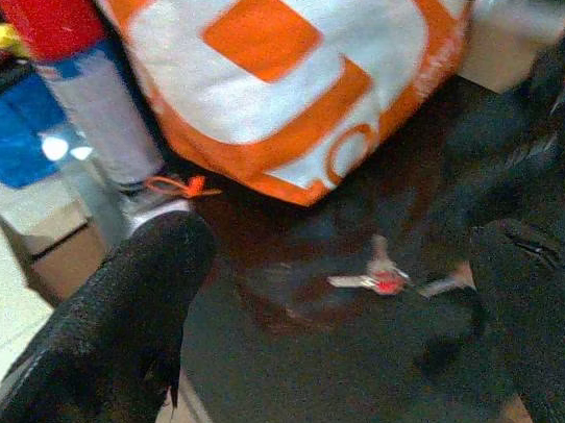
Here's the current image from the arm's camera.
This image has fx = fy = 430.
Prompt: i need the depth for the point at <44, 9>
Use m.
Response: 0.274 m

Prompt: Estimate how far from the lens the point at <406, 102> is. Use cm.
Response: 34.3 cm

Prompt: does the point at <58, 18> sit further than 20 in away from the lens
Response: no

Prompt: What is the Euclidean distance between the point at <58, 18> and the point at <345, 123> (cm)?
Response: 20.5 cm

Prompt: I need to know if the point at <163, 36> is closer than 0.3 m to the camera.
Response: yes

